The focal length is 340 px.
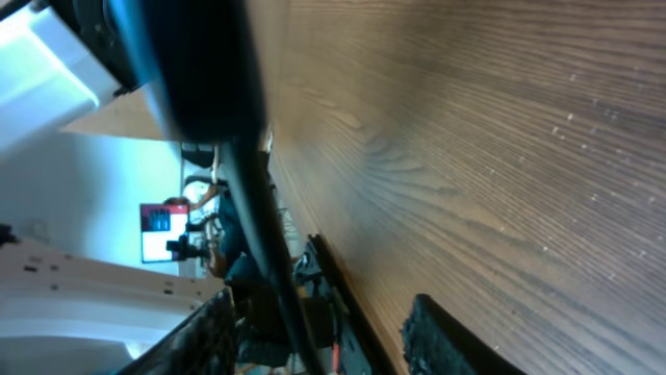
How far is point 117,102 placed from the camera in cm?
71.3

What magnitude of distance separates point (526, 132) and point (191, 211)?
2890 millimetres

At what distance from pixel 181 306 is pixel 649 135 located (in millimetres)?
357

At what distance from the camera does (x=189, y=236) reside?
250.5 centimetres

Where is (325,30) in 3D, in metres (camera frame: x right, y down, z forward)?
(-0.008, -0.254, 0.550)

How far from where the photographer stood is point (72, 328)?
0.273m

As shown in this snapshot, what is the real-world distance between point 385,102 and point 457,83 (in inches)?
4.23

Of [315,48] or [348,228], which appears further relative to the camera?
[315,48]

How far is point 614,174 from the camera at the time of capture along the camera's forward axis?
17.5 centimetres

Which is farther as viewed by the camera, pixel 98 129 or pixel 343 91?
pixel 98 129

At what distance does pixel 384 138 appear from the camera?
37.8 centimetres

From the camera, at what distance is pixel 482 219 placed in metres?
0.252

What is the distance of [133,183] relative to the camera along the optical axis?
328.9 centimetres

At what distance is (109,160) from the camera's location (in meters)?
3.202

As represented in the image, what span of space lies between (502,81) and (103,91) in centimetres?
26.0

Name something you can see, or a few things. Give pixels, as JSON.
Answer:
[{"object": "phone", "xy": [198, 73]}, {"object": "charger", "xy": [255, 219]}]

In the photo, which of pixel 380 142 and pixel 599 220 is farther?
pixel 380 142

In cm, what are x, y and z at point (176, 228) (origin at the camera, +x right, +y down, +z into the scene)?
(-119.2, 33.0, 261.3)
